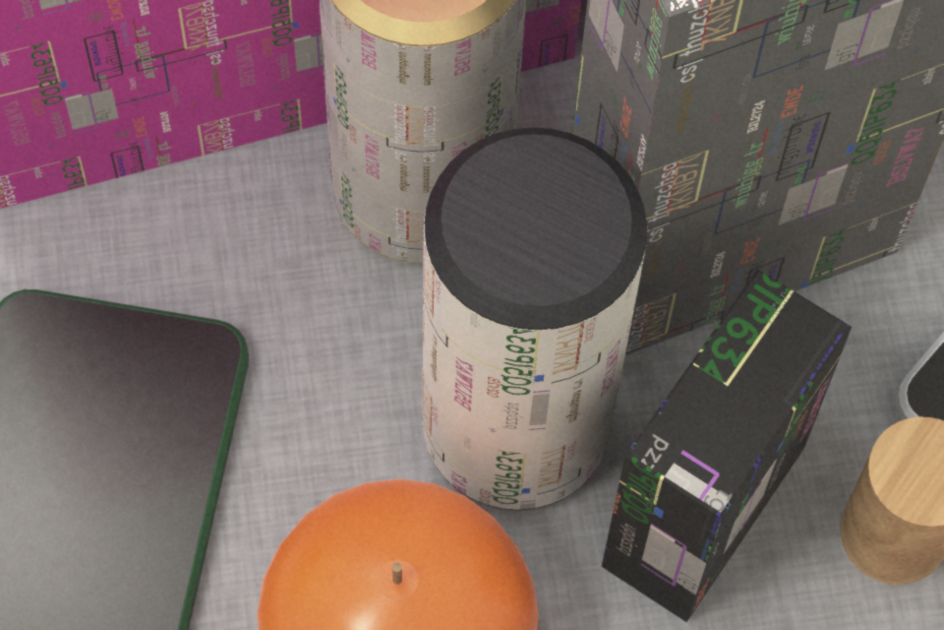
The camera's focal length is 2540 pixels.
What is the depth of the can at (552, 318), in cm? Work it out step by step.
True size ≈ 5.2 cm
Edge pixels: (423, 316), (630, 320)
Apparent size = √((630 − 423)² + (320 − 316)²) = 207 px
Depth = focal length × true size / apparent size = 2540 × 5.2 / 207 = 63.8 cm
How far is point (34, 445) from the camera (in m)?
0.706
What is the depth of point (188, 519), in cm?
69.9
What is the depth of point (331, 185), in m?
0.739
